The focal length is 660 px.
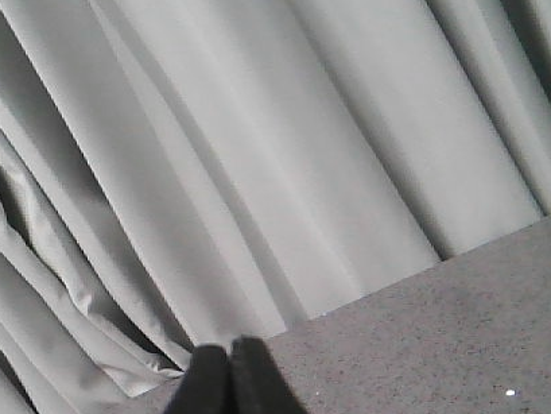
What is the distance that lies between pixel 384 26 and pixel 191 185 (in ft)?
0.87

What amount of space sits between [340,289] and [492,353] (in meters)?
0.23

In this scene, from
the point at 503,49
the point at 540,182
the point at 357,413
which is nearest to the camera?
the point at 357,413

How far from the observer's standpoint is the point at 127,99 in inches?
27.96

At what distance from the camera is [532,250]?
2.121 feet

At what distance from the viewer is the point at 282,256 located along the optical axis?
2.472 feet

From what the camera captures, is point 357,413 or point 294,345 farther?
point 294,345

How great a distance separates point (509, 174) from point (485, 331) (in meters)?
0.19

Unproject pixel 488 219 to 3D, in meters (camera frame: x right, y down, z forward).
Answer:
(0.220, 0.013, 0.701)

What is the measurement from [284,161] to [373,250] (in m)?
0.14

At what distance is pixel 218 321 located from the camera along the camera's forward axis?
0.76 m

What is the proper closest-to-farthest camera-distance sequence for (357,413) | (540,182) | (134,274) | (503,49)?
(357,413) → (503,49) → (540,182) → (134,274)

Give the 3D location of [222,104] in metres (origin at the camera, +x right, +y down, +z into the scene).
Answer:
(-0.056, -0.109, 0.702)

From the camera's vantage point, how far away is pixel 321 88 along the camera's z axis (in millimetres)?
682

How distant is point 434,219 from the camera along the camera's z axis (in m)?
0.72

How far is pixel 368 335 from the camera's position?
2.142ft

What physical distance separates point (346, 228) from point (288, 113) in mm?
137

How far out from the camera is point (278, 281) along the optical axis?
0.76 meters

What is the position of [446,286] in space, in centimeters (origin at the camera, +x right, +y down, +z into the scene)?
(16.8, 7.8, 66.2)

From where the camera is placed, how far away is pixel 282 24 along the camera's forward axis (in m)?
0.67

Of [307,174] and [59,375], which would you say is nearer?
[307,174]

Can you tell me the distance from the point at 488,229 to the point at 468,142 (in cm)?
9.8

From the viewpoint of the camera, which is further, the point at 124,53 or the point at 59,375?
the point at 59,375
